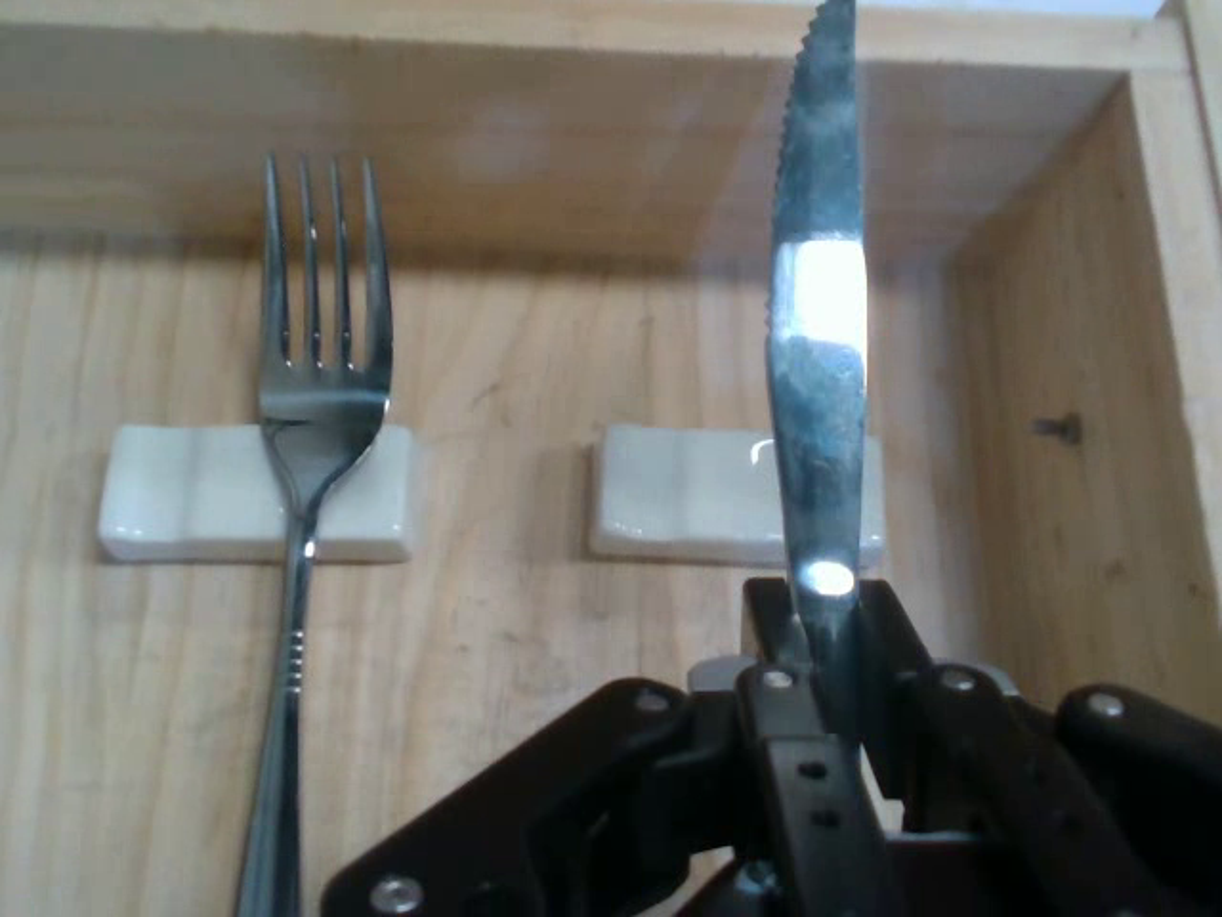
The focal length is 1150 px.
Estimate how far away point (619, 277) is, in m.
0.336
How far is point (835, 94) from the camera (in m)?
0.172
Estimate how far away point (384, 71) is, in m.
0.266
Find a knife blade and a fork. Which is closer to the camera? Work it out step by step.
Knife blade: pixel (816, 306), depth ≈ 17.3 cm
Fork: pixel (319, 411), depth ≈ 29.0 cm
Depths: 17.3 < 29.0
Closer to the camera: knife blade
